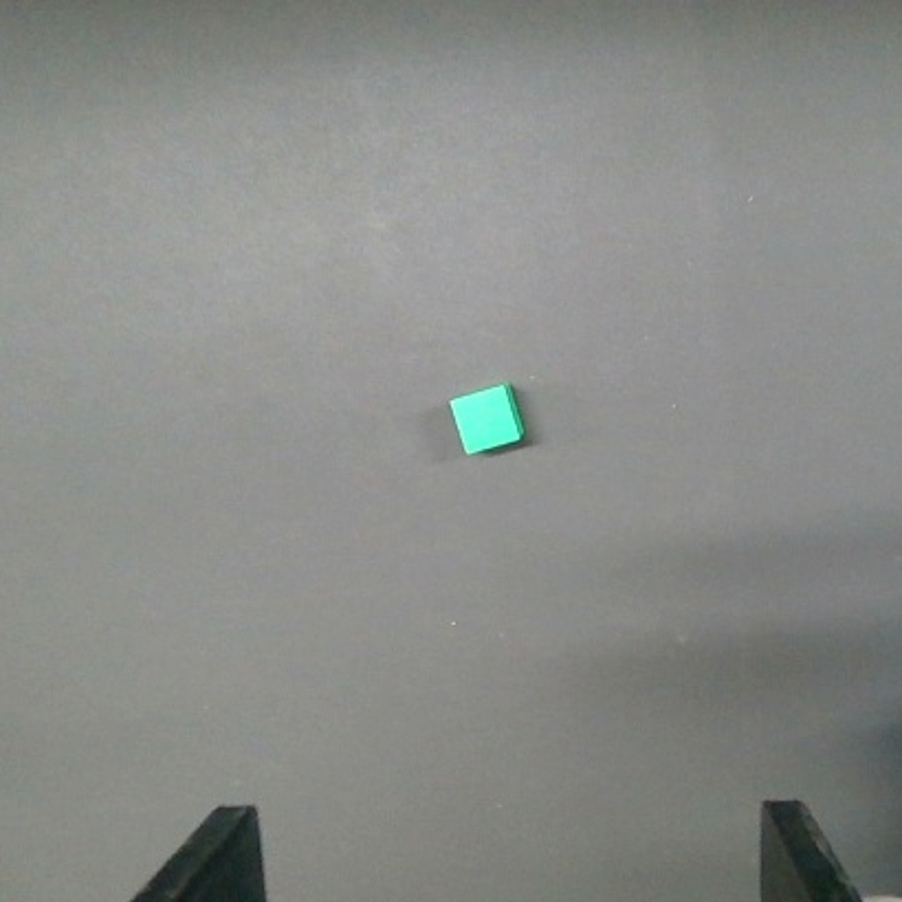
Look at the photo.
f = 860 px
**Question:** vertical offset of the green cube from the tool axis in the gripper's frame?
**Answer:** Up 10.5 cm.

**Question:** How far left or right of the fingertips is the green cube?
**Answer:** Left 4.2 cm.

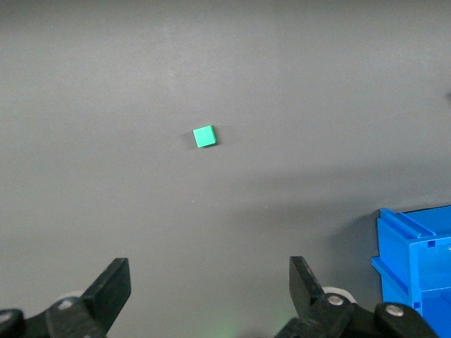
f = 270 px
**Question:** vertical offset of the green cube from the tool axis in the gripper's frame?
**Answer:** Up 10.1 cm.

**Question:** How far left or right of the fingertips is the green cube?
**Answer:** Left 3.5 cm.

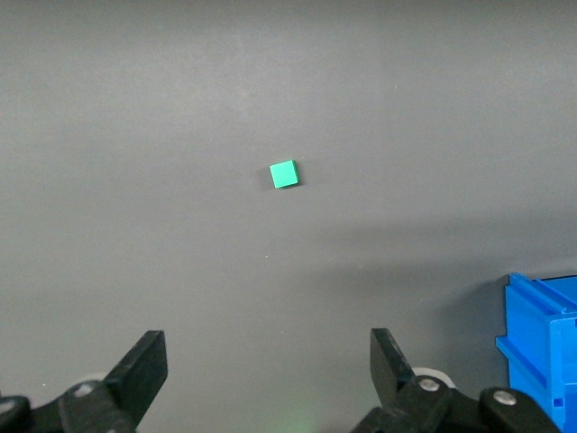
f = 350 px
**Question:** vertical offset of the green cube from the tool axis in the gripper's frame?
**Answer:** Up 9.6 cm.

